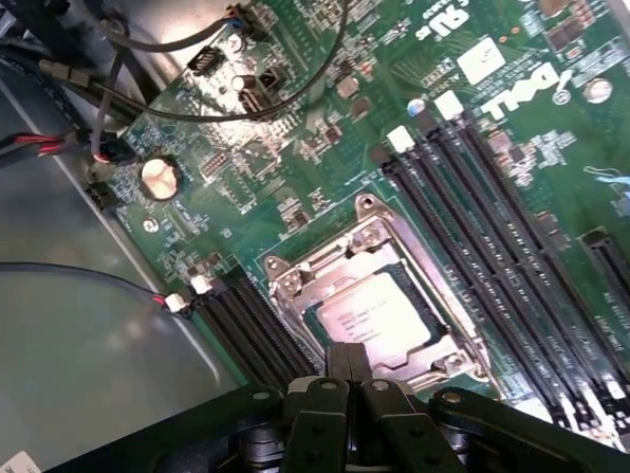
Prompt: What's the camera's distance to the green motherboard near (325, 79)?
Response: 17.4cm

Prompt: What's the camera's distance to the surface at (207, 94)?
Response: 19.1cm

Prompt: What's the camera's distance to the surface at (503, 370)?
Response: 18.9cm

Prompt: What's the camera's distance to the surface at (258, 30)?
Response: 16.6cm

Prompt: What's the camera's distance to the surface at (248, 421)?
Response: 9.6cm

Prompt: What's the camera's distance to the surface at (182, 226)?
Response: 21.6cm

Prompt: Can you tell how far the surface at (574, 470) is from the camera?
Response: 7.5cm

